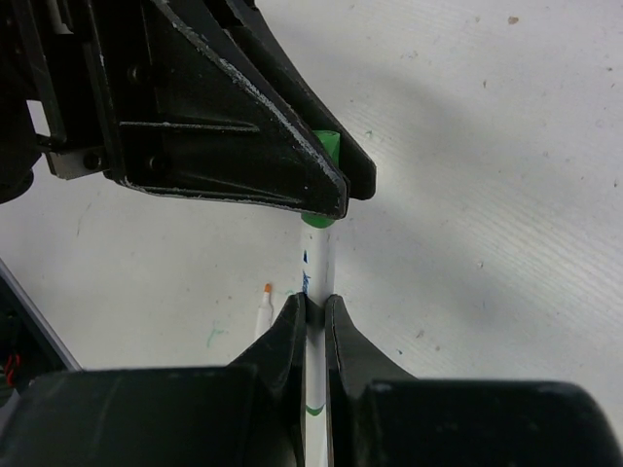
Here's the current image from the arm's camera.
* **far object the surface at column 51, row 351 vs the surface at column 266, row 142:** the surface at column 51, row 351
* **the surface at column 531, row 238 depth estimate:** 25.3 cm
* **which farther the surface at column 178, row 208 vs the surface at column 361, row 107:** the surface at column 178, row 208
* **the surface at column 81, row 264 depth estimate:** 44.0 cm
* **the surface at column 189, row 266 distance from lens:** 37.1 cm
